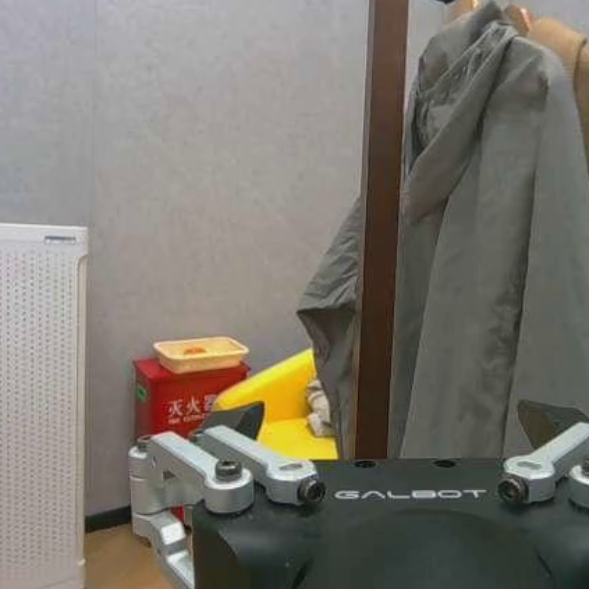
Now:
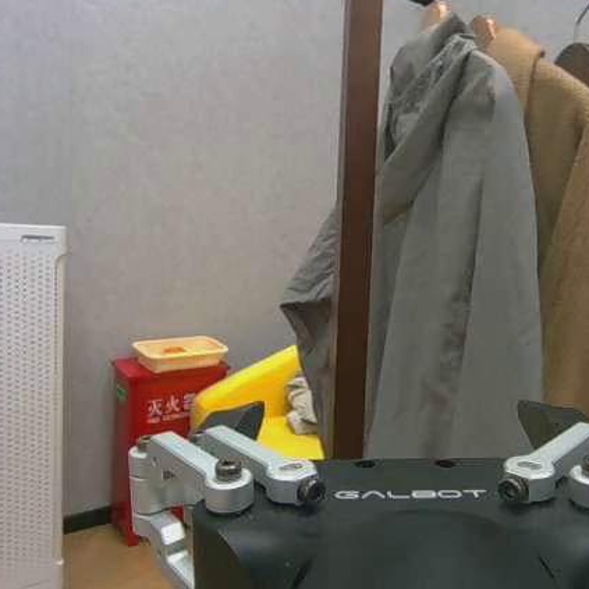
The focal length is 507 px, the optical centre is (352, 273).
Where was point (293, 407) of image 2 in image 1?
[313, 409]
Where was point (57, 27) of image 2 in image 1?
[80, 28]
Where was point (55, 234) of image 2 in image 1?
[77, 235]
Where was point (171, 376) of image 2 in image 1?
[192, 377]
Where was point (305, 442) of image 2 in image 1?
[320, 444]
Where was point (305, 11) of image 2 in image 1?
[326, 9]
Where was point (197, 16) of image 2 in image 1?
[217, 15]
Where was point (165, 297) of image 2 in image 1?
[185, 298]
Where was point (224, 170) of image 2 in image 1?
[245, 170]
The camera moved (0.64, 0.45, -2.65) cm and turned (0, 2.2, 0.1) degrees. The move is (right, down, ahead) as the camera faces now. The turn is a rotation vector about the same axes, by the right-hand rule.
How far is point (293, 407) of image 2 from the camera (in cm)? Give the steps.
In image 1: (313, 409)
Lens distortion: small
With the camera's turn undone = (313, 409) rotated by (0, -2.2, -0.1) degrees = (294, 410)
Disparity in y = 410 - 407 = 3 px, too small to triangulate
Depth by eye ≈ 172.3 cm
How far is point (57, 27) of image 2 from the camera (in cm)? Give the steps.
In image 1: (80, 28)
Lens distortion: small
With the camera's turn undone = (80, 28) rotated by (0, -2.2, -0.1) degrees = (54, 23)
Disparity in y = 23 - 27 = -4 px, too small to triangulate
Depth by eye ≈ 147.5 cm
